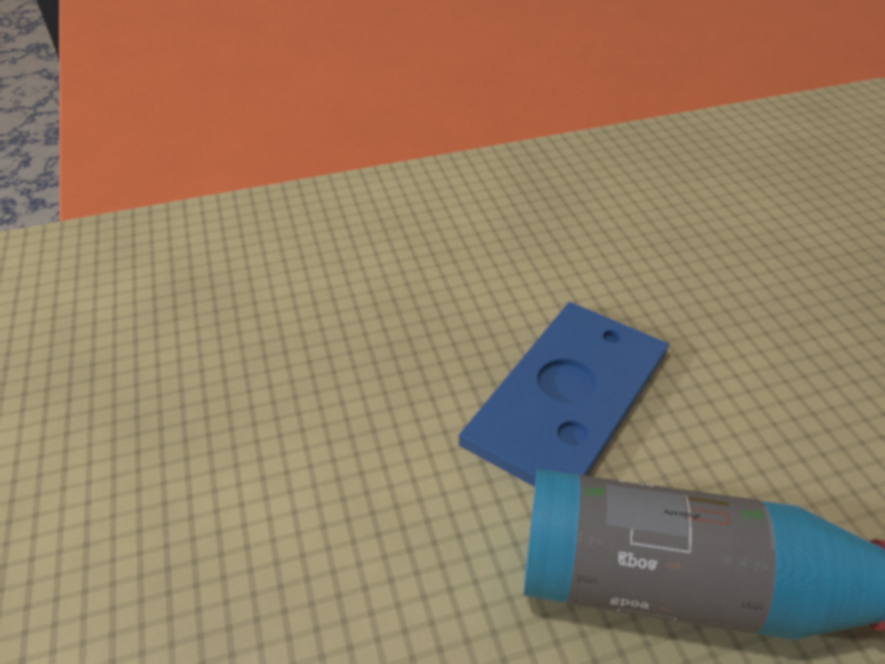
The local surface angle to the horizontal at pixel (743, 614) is 77 degrees.
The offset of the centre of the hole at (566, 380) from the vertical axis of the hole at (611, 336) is 3.8cm.
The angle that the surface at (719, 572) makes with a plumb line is 50 degrees.
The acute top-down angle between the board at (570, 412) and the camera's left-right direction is 56 degrees.
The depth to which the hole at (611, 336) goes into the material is 0.4cm.
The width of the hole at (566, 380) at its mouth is 2.7cm.
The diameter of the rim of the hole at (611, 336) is 0.9cm.
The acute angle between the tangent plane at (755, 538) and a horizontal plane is 8 degrees.
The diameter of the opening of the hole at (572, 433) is 1.3cm.
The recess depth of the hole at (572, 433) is 0.4cm.
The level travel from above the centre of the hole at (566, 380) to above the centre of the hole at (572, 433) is 3.0cm.
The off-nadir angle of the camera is 45 degrees.
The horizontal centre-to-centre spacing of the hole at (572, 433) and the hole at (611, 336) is 6.4cm.
